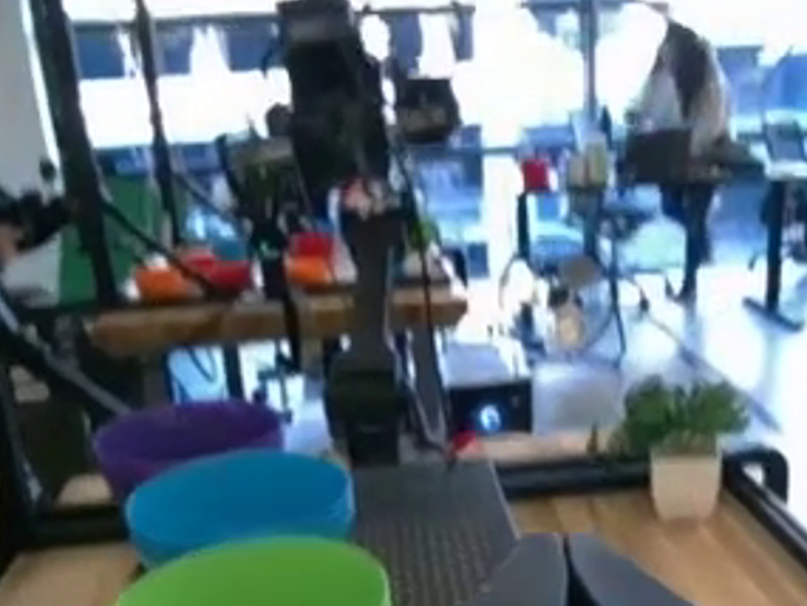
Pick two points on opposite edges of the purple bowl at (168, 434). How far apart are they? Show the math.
True size ~ 12.5 cm
Edges: (97, 466), (270, 409)
Apparent size = sqrt((270 - 97)**2 + (466 - 409)**2) = 182 px
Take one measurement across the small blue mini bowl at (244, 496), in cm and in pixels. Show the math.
True size ~ 12.0 cm
Edges: (125, 519), (349, 485)
Apparent size = sqrt((349 - 125)**2 + (519 - 485)**2) = 227 px
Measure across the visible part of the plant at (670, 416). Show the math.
True size ~ 11.3 cm
Edges: (624, 416), (746, 416)
Apparent size = 746 - 624 = 122 px
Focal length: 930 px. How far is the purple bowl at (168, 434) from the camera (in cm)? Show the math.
Distance = focal length * true size / apparent size = 930 * 12.5 / 182 = 63.9 cm
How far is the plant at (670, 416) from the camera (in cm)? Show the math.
Distance = focal length * true size / apparent size = 930 * 11.3 / 122 = 86.1 cm
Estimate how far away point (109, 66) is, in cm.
367.8
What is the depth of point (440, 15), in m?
4.391
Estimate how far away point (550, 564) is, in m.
0.096
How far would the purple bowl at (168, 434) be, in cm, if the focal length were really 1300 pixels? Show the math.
Distance = focal length * true size / apparent size = 1300 * 12.5 / 182 = 89.3 cm
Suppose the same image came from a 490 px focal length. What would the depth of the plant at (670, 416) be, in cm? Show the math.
Distance = focal length * true size / apparent size = 490 * 11.3 / 122 = 45.4 cm
